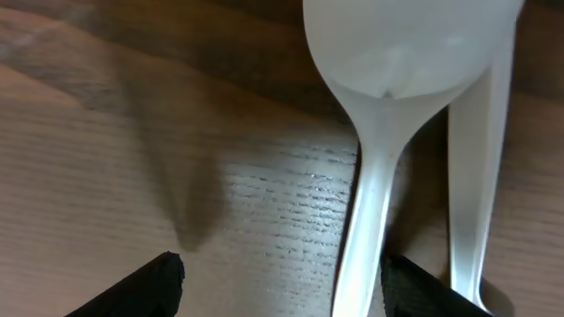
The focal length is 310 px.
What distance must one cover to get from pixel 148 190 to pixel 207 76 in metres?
0.041

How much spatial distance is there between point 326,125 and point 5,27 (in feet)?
0.251

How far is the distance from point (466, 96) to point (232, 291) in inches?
3.79

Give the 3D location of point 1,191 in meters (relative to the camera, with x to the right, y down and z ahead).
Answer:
(-0.090, 0.010, 0.095)

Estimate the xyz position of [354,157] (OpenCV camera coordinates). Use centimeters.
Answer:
(1.8, 0.0, 7.7)

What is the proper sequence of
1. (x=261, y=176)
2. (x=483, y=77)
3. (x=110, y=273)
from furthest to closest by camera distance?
1. (x=110, y=273)
2. (x=261, y=176)
3. (x=483, y=77)

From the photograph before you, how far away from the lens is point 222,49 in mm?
66

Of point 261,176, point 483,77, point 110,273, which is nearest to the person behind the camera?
point 483,77

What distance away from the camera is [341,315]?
0.107 m

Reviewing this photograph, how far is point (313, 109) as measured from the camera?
0.072 m

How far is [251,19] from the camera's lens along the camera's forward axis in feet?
0.204

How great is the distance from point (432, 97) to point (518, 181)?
3.8 centimetres

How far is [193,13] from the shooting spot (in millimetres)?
63

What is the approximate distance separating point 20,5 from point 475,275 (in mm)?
136

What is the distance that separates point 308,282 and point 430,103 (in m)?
0.072

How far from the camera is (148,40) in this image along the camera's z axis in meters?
0.066

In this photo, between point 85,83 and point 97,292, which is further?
point 97,292

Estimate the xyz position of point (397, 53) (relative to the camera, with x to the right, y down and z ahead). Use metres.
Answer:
(0.021, -0.019, 0.057)

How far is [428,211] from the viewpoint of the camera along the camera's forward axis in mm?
84

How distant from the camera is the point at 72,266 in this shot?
0.113 m

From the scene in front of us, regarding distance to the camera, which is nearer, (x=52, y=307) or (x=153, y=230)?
(x=153, y=230)

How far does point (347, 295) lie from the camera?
0.331 feet

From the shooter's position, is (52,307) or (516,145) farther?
(52,307)
